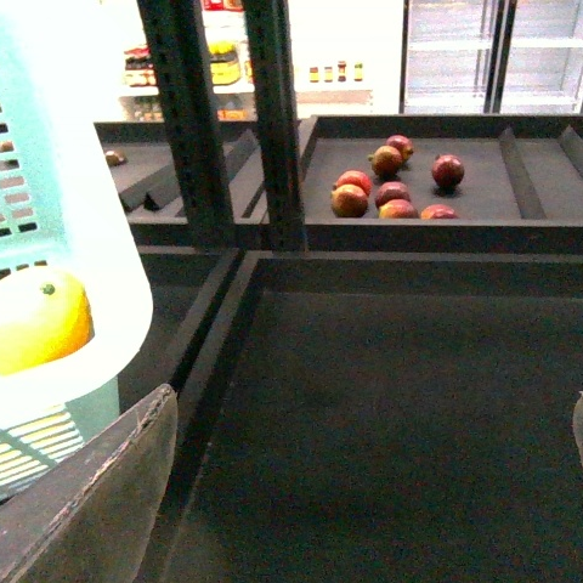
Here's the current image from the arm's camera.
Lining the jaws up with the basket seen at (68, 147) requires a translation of 15.3 cm left and 1.0 cm up.
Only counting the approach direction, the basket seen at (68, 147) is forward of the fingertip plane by 18.8 cm.
